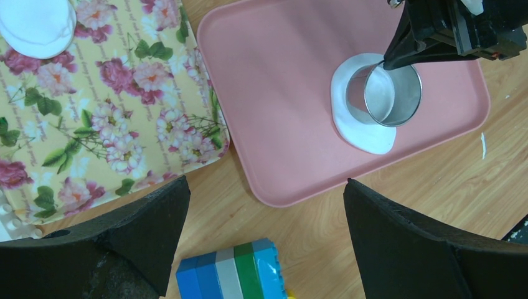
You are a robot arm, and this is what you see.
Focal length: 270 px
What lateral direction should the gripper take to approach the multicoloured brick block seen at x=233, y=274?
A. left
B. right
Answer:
A
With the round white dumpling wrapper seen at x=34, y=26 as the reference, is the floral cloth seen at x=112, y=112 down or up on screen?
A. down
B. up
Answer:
A
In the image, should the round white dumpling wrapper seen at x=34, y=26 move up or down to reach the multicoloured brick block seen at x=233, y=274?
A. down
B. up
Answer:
A
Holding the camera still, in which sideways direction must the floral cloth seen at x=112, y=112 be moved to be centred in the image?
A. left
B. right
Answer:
B
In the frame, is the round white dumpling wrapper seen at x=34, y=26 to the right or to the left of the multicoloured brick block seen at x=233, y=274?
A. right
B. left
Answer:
B
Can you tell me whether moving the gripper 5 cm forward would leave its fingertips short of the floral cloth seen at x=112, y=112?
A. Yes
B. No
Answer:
A
